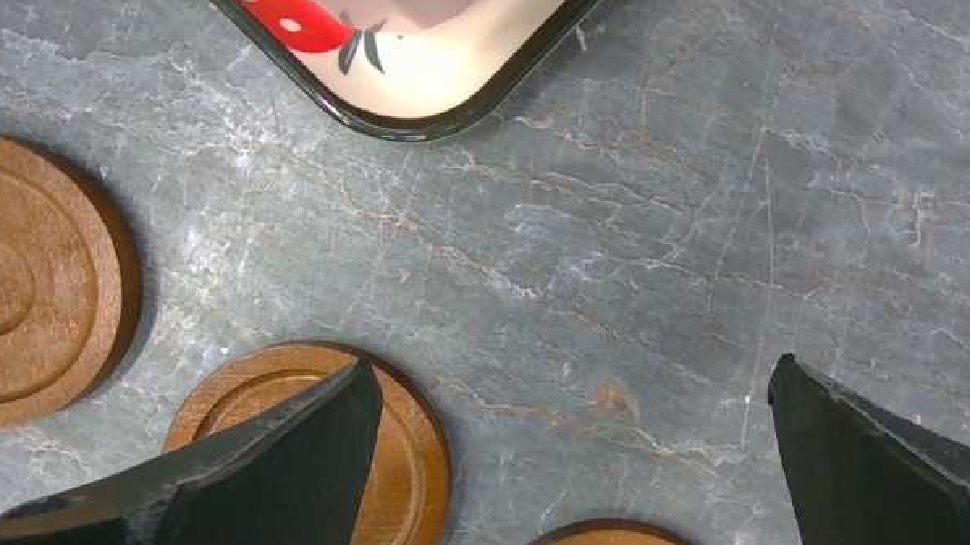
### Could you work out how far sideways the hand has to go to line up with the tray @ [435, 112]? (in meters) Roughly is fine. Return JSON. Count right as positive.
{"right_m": -0.05}

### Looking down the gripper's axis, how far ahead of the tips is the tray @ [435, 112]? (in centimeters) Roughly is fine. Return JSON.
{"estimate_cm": 13}

